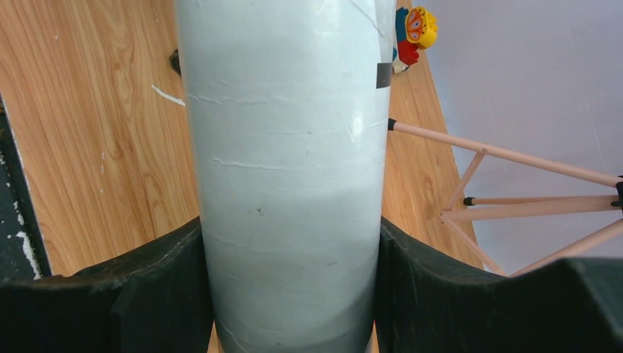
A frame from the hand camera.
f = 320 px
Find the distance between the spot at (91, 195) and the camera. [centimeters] 22.8 cm
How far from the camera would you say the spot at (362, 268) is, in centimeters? 9.3 cm
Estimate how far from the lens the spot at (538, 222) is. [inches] 25.1 in
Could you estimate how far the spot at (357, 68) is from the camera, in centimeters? 7.2 cm
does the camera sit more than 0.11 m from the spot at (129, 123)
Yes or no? Yes
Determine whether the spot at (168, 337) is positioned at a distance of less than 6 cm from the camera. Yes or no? No
